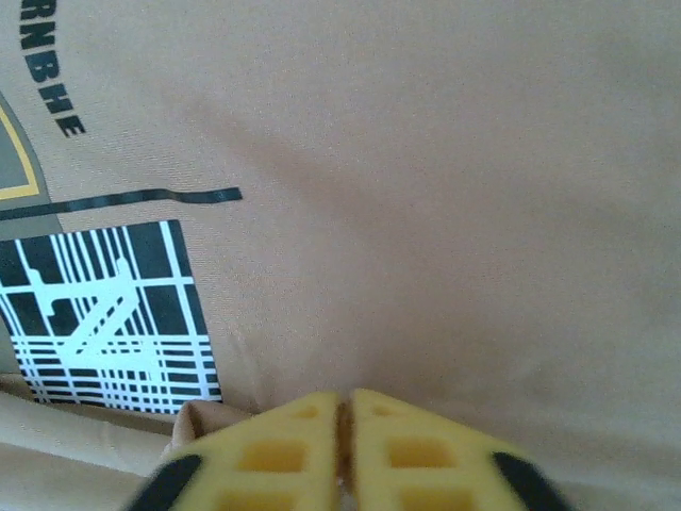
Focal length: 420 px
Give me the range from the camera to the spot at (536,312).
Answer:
It's 84 mm away.
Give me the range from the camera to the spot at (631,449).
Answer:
It's 87 mm away.
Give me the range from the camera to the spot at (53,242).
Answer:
It's 113 mm away.
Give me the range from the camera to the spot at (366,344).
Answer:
It's 97 mm away.
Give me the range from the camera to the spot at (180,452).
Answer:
It's 65 mm away.
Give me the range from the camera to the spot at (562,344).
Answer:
It's 85 mm away.
